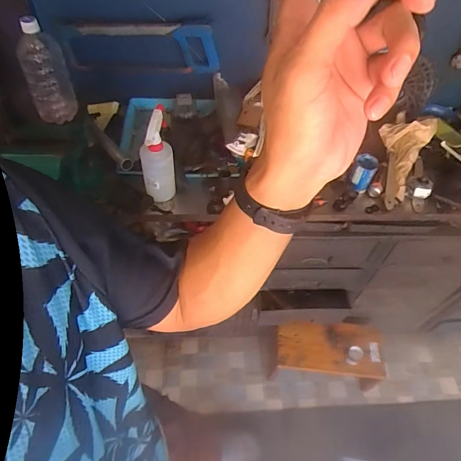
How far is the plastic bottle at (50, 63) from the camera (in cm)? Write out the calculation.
Endpoints: (26, 15), (63, 123)
Actual size ≈ 23.8 cm
Apparent size = √((63 − 26)² + (123 − 15)²) = 114 px
Focal length ≈ 380 px
Distance from the camera = focal length × actual size / apparent size = 380 × 23.8 / 114 = 79.3 cm
